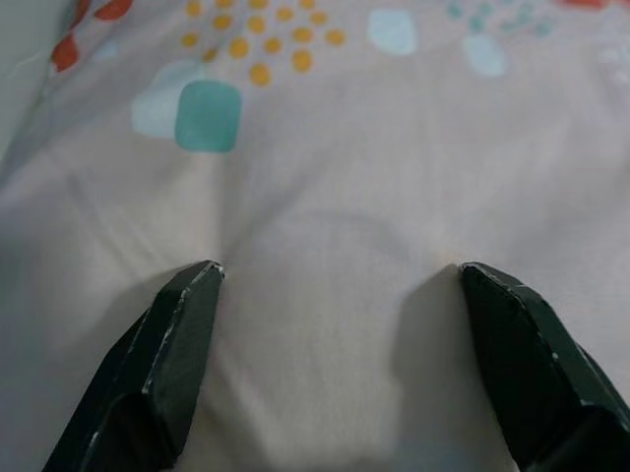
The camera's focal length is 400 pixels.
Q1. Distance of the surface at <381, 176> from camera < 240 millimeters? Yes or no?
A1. Yes

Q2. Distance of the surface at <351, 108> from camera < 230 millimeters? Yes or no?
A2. Yes

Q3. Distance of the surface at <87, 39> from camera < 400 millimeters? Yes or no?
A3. Yes

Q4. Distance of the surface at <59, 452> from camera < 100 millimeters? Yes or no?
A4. Yes

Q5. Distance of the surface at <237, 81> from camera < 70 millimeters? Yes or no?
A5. No

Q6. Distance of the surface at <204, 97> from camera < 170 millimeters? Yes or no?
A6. Yes

